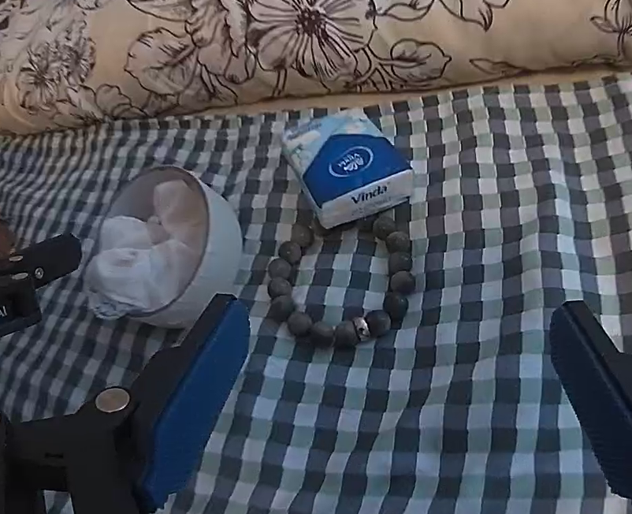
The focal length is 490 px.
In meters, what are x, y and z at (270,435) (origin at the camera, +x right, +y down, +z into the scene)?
(-0.022, 0.078, 0.203)

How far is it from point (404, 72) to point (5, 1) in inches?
26.47

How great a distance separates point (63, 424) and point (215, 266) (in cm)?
15.8

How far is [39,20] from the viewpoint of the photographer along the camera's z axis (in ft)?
1.390

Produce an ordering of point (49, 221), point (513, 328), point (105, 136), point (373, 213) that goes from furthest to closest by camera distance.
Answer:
point (105, 136) → point (49, 221) → point (373, 213) → point (513, 328)

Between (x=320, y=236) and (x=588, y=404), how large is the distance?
18.7 centimetres

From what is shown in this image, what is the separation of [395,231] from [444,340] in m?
0.066

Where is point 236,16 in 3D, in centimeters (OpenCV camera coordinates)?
(-5.9, -15.8, 29.8)

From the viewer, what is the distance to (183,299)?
0.747 ft

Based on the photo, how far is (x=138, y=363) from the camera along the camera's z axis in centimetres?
24.9

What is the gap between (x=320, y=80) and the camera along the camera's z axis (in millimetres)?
308

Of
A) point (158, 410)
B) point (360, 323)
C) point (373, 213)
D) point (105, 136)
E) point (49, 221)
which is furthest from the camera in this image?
point (105, 136)

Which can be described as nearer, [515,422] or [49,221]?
[515,422]

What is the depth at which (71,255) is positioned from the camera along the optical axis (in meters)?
0.225

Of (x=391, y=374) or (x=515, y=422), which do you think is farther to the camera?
(x=391, y=374)

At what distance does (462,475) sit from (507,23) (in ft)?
0.787

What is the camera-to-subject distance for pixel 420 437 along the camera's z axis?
0.182 m

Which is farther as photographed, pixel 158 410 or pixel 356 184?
pixel 356 184

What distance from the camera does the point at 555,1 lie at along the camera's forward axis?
8.86 inches

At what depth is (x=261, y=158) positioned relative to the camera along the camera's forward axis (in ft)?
1.007

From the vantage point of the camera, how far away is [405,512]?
167 millimetres

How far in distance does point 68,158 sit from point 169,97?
11.9 cm

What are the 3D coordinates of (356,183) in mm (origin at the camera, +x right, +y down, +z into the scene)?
(20, -36, 237)
